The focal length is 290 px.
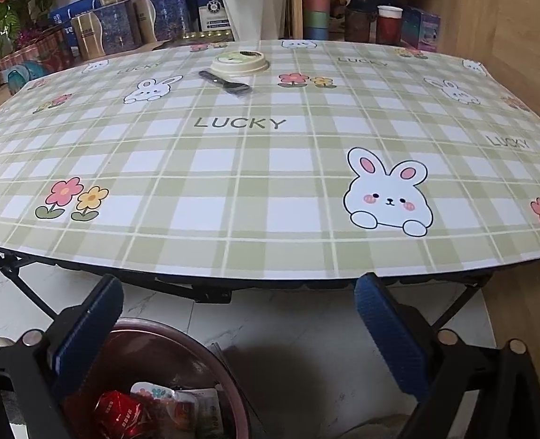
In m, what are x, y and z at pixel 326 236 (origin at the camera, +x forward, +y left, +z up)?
(0.184, -0.036, -0.011)

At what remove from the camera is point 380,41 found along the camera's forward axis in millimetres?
594

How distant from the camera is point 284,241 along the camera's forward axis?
0.18 m

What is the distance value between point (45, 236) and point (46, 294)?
70.5cm

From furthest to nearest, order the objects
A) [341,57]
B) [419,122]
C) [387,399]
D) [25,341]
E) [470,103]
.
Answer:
[387,399], [341,57], [470,103], [419,122], [25,341]

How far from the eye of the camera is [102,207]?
0.665 feet

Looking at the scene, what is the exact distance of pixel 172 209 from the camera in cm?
20.1

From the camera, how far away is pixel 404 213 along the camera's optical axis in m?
0.20

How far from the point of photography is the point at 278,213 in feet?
0.65

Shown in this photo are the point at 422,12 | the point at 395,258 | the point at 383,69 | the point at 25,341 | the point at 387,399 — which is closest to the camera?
the point at 25,341

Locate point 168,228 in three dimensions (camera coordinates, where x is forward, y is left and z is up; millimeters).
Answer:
(189, 68, -7)

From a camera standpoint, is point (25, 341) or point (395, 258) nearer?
point (25, 341)

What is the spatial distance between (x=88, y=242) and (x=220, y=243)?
0.10 m

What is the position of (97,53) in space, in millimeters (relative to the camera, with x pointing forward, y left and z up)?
(699, 548, 532)

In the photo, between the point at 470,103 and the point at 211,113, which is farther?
the point at 470,103

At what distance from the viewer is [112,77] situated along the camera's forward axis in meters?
0.43

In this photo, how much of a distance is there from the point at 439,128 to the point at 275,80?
0.22 meters

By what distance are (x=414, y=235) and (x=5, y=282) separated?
1.10 meters

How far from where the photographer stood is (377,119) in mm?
288

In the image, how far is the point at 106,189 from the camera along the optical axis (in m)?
0.22

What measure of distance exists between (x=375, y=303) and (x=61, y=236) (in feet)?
0.70

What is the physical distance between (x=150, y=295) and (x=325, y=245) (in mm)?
636

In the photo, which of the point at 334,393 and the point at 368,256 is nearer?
the point at 368,256
